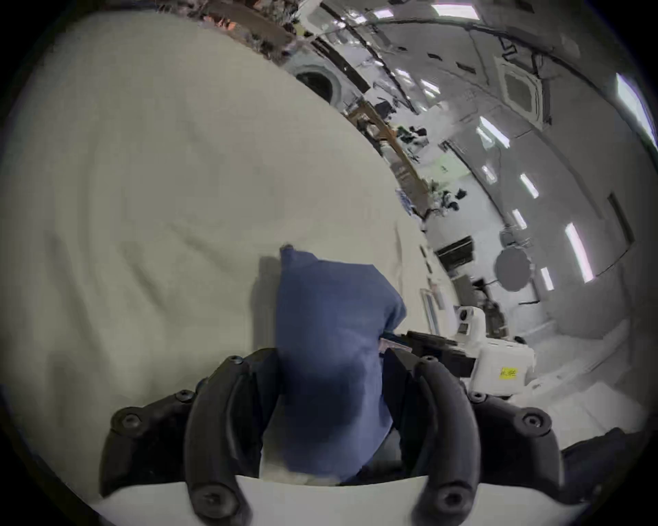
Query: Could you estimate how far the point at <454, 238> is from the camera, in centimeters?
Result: 469.7cm.
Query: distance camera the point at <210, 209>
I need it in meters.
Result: 0.132m.
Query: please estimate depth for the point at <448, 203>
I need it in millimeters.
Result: 3592mm.
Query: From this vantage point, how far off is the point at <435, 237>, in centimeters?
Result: 482.2cm.
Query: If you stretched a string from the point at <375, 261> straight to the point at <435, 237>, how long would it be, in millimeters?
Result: 5347mm.
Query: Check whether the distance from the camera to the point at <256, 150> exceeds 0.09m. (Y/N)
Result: Y.
